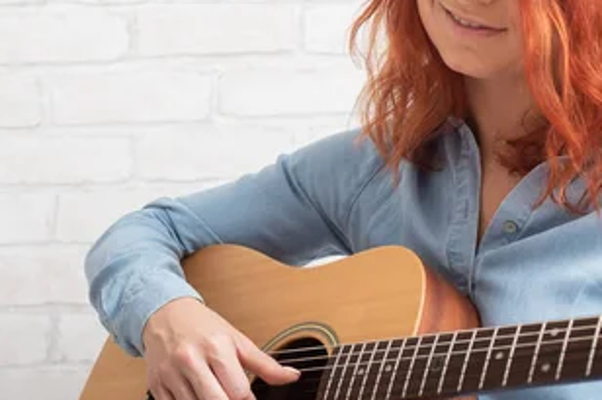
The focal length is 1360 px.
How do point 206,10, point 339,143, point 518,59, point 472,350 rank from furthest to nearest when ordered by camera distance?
1. point 206,10
2. point 339,143
3. point 518,59
4. point 472,350

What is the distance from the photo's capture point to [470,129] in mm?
1590

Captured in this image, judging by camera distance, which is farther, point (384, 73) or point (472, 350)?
point (384, 73)

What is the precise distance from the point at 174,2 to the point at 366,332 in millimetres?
853

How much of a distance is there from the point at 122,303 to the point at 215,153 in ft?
1.57

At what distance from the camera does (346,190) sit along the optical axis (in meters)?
1.74

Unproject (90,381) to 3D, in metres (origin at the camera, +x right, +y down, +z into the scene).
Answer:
(-0.27, 0.23, 1.74)

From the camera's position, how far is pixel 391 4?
169cm

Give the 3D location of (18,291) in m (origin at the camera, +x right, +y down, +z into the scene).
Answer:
(-0.44, 0.14, 2.12)

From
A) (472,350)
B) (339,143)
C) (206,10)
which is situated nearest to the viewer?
(472,350)

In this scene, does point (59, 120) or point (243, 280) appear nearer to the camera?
point (243, 280)

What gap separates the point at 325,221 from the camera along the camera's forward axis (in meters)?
1.80

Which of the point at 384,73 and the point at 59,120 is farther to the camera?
the point at 59,120

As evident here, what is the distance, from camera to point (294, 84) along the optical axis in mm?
2071

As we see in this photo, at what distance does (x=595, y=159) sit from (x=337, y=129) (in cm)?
70

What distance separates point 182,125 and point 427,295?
2.60 feet

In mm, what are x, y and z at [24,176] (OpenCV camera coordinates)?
(-433, -37, 2126)

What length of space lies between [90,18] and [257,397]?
859 millimetres

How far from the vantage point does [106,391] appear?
5.59 ft

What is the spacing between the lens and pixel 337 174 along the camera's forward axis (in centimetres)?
176

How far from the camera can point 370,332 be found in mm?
1426

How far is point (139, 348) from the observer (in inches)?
64.6

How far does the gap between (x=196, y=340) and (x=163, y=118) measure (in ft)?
2.22
